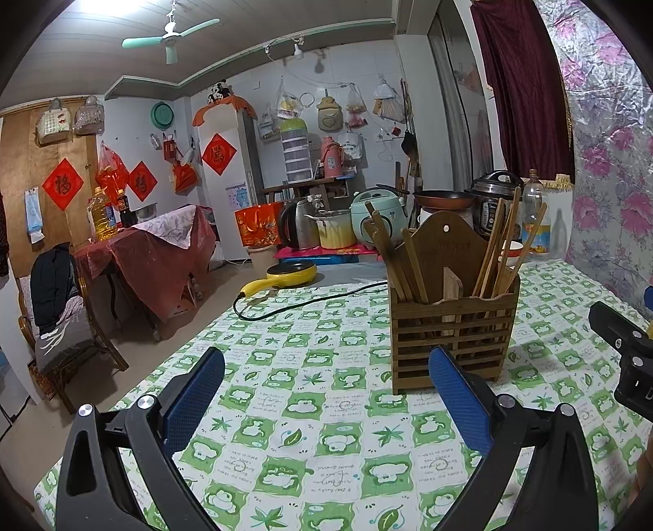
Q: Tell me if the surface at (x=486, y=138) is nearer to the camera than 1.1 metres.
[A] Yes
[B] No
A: B
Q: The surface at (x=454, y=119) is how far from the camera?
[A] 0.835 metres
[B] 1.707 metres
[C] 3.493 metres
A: B
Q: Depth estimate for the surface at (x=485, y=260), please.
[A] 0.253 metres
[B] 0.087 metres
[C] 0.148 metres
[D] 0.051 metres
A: A
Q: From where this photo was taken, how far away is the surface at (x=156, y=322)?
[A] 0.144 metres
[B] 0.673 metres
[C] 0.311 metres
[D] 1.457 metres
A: D
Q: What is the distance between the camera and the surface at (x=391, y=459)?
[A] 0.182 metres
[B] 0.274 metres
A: A
